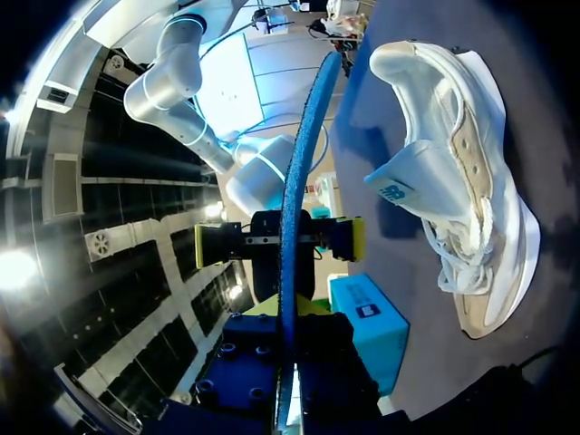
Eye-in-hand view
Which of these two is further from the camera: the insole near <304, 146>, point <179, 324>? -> Point <179, 324>.
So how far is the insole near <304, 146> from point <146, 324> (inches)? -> 179.1 in.
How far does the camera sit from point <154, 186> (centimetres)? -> 370.4 cm.
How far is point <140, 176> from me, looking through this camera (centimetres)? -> 317.7 cm.
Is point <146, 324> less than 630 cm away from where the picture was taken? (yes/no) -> Yes.
